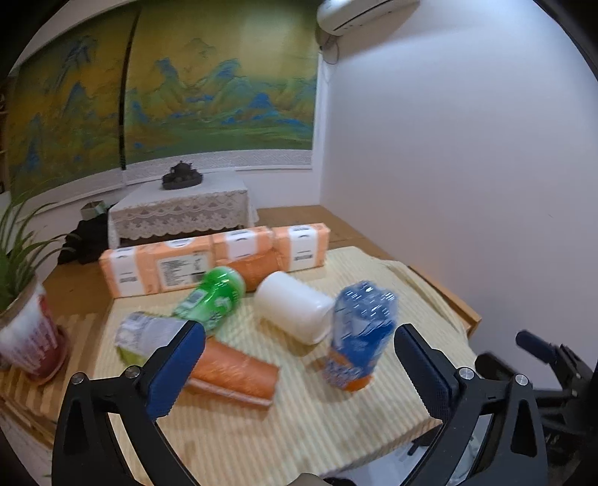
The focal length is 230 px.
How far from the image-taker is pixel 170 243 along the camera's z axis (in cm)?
35.8

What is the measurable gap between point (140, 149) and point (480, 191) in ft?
6.566

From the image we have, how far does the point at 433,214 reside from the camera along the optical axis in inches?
35.15

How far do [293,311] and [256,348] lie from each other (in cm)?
7.7

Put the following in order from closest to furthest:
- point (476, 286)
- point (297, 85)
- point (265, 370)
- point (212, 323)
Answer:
point (265, 370)
point (212, 323)
point (476, 286)
point (297, 85)

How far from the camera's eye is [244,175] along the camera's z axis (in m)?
1.643

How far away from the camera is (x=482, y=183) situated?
63.1 centimetres

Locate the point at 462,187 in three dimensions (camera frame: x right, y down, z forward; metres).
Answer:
(0.652, -0.268, 0.723)

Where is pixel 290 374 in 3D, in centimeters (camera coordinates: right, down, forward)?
(-1.2, 15.0, 25.8)

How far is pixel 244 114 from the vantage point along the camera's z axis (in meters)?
1.416

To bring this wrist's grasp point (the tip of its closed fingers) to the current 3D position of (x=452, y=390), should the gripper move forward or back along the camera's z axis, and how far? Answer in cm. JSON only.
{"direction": "back", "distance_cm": 7.6}

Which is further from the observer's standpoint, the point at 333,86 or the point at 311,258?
the point at 333,86

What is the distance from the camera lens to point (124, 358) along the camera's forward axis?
0.614ft

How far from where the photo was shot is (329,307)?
284 millimetres

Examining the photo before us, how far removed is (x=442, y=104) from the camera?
69.5cm

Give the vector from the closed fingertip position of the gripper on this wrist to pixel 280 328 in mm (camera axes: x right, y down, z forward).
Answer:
(-29, 76, 197)

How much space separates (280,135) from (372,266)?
4.842 feet

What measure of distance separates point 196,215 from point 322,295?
877 mm

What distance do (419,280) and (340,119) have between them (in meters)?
1.426

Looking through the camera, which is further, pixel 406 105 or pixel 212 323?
pixel 406 105

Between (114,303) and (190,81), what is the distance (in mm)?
1597

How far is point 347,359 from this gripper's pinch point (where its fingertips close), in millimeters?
123

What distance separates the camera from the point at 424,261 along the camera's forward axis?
98.3 cm

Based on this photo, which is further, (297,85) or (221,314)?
(297,85)

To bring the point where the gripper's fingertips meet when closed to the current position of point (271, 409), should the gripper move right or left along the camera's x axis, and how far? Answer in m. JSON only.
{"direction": "left", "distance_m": 0.031}

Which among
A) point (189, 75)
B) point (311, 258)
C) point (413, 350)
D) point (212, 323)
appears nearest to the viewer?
point (413, 350)

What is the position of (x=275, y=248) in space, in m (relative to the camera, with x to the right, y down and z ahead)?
(-0.046, -0.012, 0.423)
